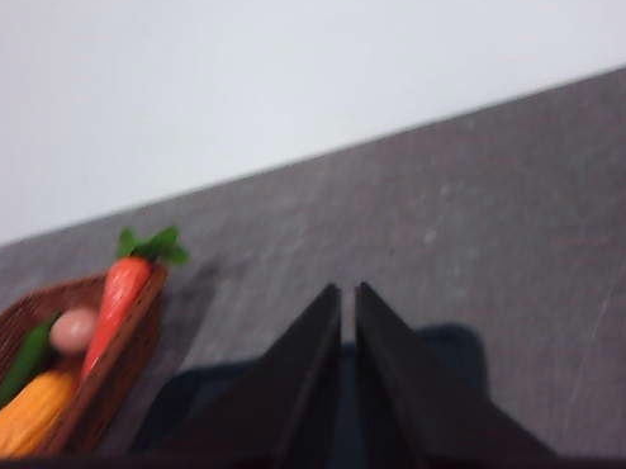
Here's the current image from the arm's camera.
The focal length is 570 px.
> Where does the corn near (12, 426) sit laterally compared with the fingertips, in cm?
24.9 to the left
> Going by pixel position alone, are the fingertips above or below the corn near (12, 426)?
Above
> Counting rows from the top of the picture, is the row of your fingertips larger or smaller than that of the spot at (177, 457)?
Smaller
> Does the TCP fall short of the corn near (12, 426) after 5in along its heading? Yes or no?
Yes
